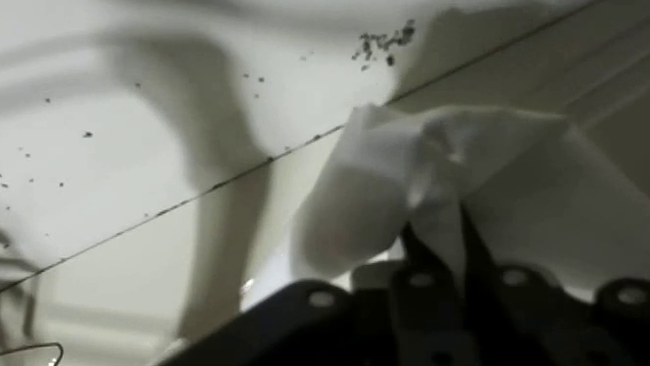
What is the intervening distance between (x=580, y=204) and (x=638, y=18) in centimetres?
6.1

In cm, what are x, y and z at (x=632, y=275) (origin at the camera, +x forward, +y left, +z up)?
(14.6, -6.2, -1.8)

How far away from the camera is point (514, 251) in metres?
0.149

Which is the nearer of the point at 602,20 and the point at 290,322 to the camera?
the point at 290,322

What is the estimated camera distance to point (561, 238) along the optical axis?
0.150m

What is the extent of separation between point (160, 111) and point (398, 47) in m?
0.063

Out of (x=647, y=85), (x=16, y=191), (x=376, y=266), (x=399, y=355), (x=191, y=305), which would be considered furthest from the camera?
(x=191, y=305)

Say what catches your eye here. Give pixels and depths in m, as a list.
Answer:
- white napkin (551, 204): 0.151 m

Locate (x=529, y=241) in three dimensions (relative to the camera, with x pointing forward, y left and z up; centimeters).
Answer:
(15.0, -4.2, -1.2)

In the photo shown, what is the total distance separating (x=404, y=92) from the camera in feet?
0.645

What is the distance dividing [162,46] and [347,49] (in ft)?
0.149

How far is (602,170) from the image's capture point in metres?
0.152

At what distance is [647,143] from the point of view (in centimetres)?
17.5

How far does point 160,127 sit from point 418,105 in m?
0.070

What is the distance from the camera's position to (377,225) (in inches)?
5.76

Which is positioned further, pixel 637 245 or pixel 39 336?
pixel 39 336

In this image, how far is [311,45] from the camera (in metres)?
0.175

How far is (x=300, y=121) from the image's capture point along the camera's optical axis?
0.653 feet
